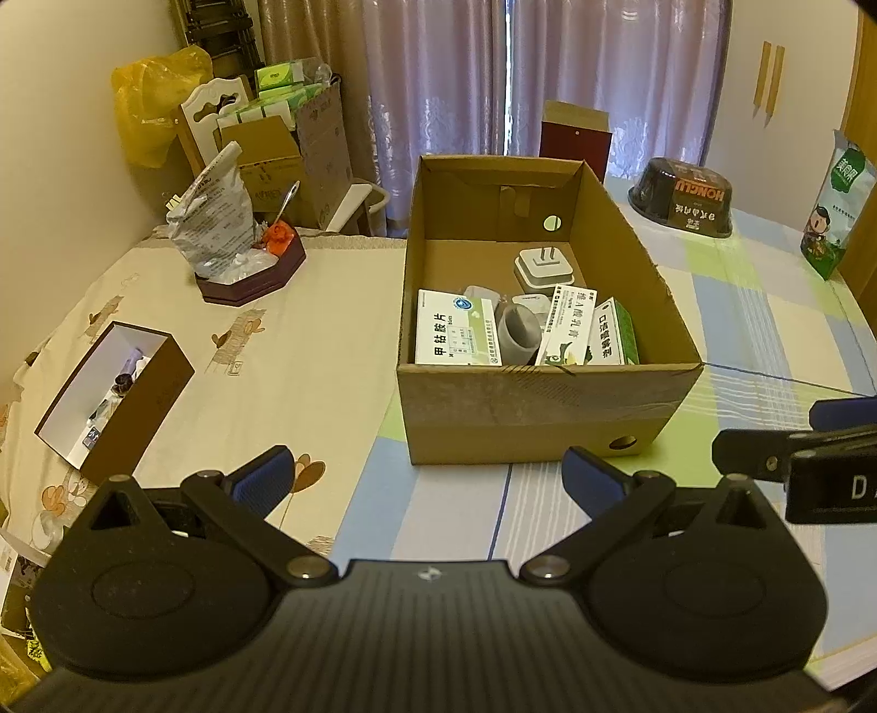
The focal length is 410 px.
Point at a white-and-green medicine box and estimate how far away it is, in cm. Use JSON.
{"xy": [570, 323], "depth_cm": 33.3}
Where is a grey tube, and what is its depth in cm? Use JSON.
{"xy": [518, 329], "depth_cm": 35.0}
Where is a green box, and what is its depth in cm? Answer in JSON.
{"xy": [617, 335], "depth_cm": 31.8}
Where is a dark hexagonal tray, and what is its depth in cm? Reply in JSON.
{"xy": [257, 283], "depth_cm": 91.6}
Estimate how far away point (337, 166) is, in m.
1.26
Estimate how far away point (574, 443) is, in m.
0.31
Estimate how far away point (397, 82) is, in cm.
139.2
